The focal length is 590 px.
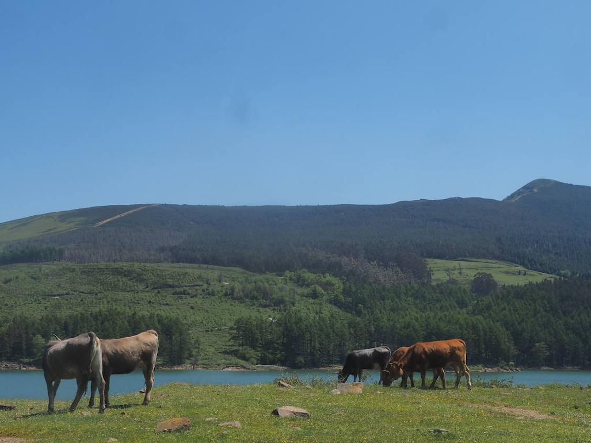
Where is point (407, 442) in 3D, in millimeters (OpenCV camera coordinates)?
(2857, 5639, 15193)

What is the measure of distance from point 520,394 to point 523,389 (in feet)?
10.3

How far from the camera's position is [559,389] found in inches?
1299

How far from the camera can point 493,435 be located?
16365 mm

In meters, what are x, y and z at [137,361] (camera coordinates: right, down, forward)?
(-6.05, 5.37, 22.37)

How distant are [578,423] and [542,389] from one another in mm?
13317

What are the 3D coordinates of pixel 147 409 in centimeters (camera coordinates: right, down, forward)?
(-513, 652, 2020)

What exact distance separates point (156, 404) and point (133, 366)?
5.82 feet

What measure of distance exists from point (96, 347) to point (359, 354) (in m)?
20.1

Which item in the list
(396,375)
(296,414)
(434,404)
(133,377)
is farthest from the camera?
(133,377)

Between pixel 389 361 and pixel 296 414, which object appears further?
pixel 389 361

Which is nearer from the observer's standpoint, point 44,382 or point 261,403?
point 261,403

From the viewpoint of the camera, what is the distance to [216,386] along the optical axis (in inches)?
1178

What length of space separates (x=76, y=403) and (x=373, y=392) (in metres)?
12.5

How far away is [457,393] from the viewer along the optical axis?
2737 centimetres

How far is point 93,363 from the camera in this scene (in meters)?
20.0

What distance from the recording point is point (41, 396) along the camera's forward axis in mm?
51327

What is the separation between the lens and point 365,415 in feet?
63.3

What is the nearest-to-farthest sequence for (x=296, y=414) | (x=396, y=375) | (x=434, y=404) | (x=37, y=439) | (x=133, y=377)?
1. (x=37, y=439)
2. (x=296, y=414)
3. (x=434, y=404)
4. (x=396, y=375)
5. (x=133, y=377)

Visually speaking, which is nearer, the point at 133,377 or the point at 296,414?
the point at 296,414

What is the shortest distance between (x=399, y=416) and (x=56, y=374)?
38.8 feet

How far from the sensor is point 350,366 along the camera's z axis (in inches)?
1442

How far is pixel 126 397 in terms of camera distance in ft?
81.5
